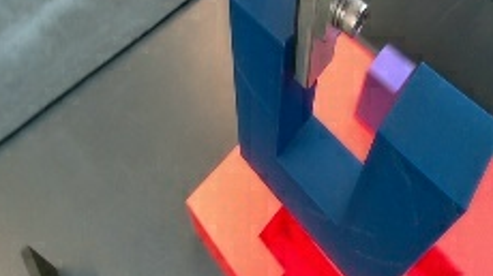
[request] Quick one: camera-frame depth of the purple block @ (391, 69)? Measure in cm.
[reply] approximately 30 cm
